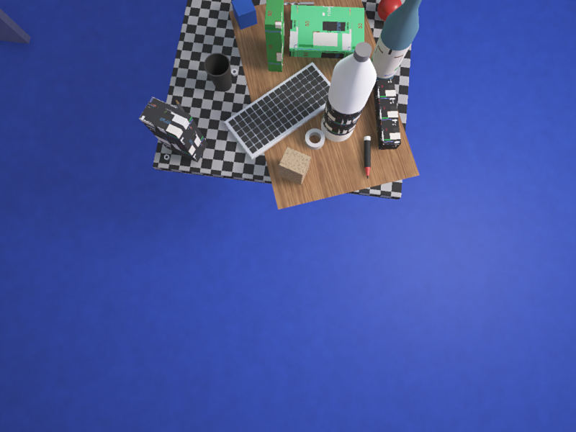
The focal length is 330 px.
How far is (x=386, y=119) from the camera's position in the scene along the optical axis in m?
0.858

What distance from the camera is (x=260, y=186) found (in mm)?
1679

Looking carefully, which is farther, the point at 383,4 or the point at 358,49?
the point at 383,4

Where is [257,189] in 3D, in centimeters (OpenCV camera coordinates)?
(-15.6, -13.8, 167.6)

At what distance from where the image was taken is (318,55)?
0.924m

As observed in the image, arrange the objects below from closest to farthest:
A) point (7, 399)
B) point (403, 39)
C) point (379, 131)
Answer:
point (403, 39), point (379, 131), point (7, 399)

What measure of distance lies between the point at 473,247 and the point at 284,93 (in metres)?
1.278

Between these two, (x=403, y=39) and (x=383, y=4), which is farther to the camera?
(x=383, y=4)

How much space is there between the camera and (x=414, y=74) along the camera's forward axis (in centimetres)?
179.5

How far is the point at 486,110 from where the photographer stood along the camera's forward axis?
1759 millimetres

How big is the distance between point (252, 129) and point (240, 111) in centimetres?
6.1

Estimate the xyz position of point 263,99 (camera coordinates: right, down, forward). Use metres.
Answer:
(-0.065, -0.315, 0.890)

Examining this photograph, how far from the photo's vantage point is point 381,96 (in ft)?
2.855

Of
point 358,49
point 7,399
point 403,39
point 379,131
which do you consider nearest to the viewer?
point 358,49

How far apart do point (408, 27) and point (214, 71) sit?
491mm

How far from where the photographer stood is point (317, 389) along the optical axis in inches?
59.43

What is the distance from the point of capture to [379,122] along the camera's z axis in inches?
34.33

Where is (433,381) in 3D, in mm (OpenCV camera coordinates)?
(669, 765, 1518)

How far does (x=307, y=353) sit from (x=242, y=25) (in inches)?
52.92

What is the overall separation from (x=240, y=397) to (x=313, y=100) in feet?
4.353

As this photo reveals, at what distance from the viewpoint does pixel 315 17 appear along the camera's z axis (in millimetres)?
922

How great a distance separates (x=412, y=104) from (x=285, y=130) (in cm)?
117.5
